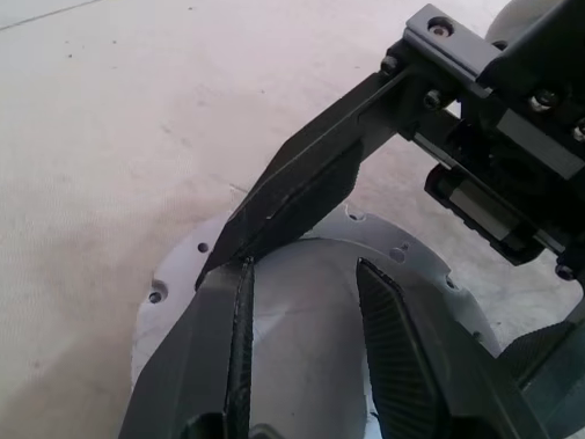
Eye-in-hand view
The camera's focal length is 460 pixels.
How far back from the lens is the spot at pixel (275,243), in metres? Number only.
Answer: 0.111
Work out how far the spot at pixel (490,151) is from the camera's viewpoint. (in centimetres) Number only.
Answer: 11.8
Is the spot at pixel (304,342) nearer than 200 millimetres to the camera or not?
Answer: Yes
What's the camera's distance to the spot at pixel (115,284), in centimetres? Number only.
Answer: 12.8
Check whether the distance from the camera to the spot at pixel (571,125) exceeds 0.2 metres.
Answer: No
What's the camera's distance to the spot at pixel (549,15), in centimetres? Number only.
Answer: 8.8
